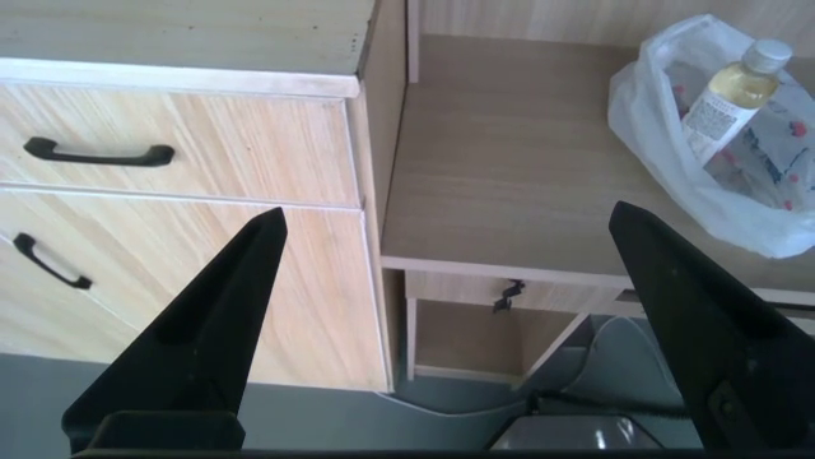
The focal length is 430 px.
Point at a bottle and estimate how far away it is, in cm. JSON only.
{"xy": [743, 87], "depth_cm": 45.0}
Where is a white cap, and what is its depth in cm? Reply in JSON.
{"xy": [768, 55], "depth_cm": 42.3}
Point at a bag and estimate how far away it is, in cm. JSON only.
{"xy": [751, 202], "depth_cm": 40.6}
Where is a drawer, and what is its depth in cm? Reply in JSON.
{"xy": [261, 148], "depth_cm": 33.2}
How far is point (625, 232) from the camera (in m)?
0.123
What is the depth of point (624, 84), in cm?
57.6
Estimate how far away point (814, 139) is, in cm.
47.2
